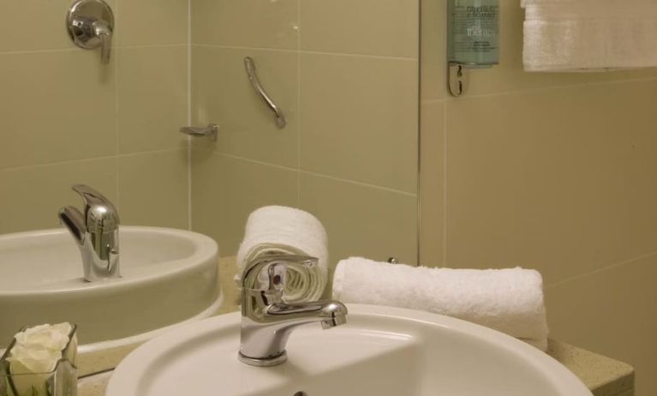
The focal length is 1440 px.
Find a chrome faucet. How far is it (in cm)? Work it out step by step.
Location: (276, 311)
Endpoints: (256, 365), (298, 255)
Size in pixels = √((298 − 256)² + (365 − 255)²) = 118 px
Real size ≈ 13.8 cm
Distance = focal length × real size / size in pixels = 1440 × 13.8 / 118 = 168.4 cm
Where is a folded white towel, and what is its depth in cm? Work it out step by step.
Location: (451, 293)
Endpoints: (335, 274), (544, 309)
Size in pixels = √((544 − 335)² + (309 − 274)²) = 212 px
Real size ≈ 26.8 cm
Distance = focal length × real size / size in pixels = 1440 × 26.8 / 212 = 182.0 cm
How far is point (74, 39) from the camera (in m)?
1.800
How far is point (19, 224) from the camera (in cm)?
179.9
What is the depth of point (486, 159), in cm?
214.3
